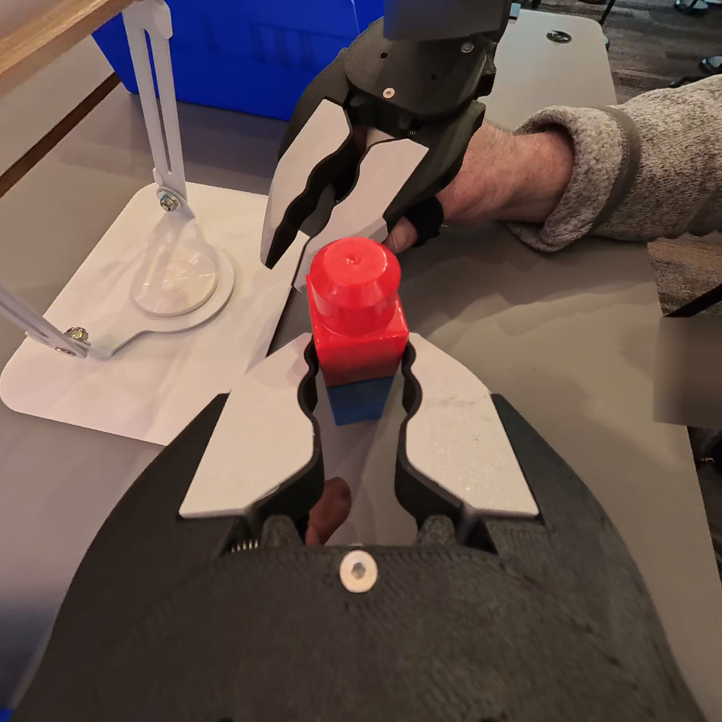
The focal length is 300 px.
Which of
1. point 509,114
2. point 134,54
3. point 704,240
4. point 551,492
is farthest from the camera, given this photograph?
point 704,240

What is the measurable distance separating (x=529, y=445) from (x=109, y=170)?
1.356 ft

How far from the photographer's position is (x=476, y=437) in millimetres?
78

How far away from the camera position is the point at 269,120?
0.334 meters

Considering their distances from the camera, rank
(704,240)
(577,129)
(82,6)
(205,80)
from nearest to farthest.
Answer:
(82,6)
(577,129)
(205,80)
(704,240)

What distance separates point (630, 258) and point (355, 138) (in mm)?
260

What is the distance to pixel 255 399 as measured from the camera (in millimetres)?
89

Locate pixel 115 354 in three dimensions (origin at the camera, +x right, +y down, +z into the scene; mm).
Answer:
(-172, -5, 212)

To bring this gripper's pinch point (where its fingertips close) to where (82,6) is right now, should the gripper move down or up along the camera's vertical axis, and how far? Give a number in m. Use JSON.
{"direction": "up", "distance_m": 0.106}

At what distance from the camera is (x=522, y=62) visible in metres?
0.400

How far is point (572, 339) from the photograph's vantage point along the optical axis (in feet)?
0.759

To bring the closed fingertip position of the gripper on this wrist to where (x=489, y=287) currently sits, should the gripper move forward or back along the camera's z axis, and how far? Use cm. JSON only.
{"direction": "forward", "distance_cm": 10.6}

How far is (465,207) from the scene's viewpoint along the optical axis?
0.198m

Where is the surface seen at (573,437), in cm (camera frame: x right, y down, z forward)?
(14.1, 5.1, 20.1)

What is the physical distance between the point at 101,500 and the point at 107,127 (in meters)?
0.377

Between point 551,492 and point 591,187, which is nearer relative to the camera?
point 551,492

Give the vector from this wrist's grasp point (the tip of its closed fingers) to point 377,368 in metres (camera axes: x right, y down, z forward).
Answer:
(0.007, 0.013, -0.024)

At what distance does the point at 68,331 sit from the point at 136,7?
177mm

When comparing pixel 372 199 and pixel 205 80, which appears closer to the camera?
pixel 372 199

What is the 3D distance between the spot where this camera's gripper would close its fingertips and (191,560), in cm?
10.4

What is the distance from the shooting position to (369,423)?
0.201 metres

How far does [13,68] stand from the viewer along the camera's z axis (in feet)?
0.284

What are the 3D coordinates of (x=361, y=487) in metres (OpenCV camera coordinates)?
(0.000, 0.077, 0.185)

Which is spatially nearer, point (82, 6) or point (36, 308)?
point (82, 6)

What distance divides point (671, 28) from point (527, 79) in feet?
11.775

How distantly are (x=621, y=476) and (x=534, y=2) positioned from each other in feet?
12.162

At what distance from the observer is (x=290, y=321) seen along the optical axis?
9.09 inches
